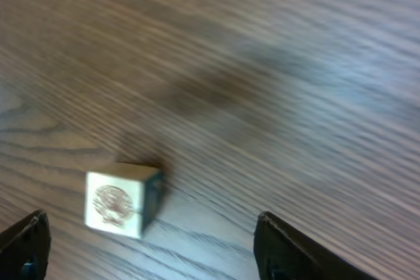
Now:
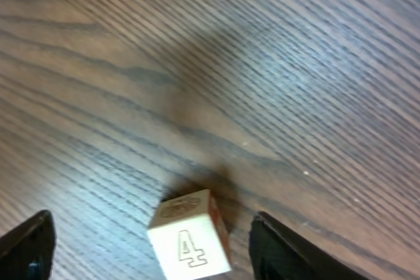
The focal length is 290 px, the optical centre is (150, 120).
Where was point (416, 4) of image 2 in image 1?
[385, 100]
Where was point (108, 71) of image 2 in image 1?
hidden
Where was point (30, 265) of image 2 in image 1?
on the gripper
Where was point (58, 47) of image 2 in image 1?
[73, 170]
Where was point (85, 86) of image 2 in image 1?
hidden
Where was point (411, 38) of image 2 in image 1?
[390, 132]
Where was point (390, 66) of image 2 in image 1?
[376, 159]
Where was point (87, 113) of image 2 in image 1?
hidden
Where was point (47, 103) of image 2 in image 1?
[70, 219]
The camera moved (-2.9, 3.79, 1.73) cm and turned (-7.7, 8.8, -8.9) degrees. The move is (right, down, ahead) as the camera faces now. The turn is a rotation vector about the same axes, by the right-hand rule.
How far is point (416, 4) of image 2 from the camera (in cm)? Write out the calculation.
In image 1: (385, 100)
Lens distortion: small
With the camera's turn undone = (385, 100) rotated by (7.7, -8.8, 8.9) degrees = (324, 95)
Parallax in x = 324 - 416 = -92 px
Pixels from centre = 324 - 150 = 174 px
Depth = (focal length * move right - pixels from centre * move ahead) / parallax = (290 * (-2.9) - 174 * 1.73) / (-92) = (-841 - 301.02) / (-92) = -1142.02 / (-92) = 12.4 cm
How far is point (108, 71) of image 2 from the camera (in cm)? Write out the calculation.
In image 1: hidden, so can't triangulate
Depth ~ 15.7 cm
